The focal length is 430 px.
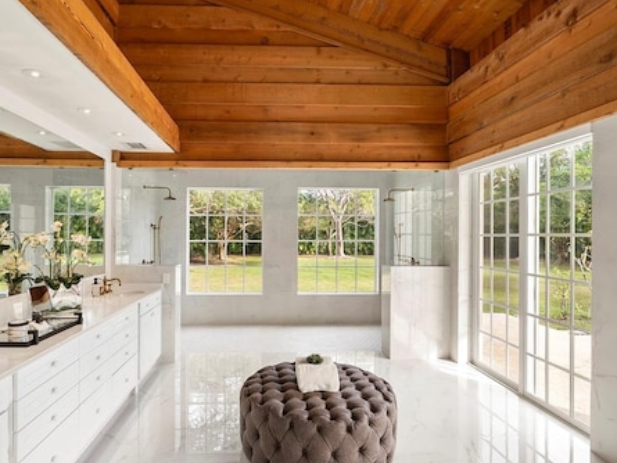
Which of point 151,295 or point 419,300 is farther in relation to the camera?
point 419,300

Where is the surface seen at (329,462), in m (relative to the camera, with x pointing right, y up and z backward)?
(0.11, -1.32, -2.45)

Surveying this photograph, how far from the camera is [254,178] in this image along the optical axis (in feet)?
22.6

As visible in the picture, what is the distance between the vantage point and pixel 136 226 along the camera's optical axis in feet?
17.4

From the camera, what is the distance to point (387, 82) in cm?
500

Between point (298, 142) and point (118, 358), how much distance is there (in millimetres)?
2991

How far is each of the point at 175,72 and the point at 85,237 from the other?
2.14 meters

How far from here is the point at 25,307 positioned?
259cm

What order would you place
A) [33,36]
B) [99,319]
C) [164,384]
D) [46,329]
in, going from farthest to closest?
[164,384]
[99,319]
[46,329]
[33,36]

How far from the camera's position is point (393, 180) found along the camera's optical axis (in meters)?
6.87

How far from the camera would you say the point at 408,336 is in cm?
526

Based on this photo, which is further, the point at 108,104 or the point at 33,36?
the point at 108,104

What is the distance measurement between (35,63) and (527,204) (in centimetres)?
395

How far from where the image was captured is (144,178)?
5.41 meters

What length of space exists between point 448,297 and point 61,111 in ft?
14.7

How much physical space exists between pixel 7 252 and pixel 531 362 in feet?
14.1

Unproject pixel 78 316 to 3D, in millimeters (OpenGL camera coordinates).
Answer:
(-1564, -578, -2807)

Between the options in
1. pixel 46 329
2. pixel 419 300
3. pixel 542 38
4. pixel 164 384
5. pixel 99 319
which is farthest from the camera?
pixel 419 300

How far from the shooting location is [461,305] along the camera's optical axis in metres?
5.09

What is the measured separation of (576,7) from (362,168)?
245 cm

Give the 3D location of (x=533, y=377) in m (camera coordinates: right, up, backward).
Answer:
(2.01, -1.32, -4.00)

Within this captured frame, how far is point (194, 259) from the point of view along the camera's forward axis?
6.93 m

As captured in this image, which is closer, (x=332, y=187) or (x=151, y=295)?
(x=151, y=295)
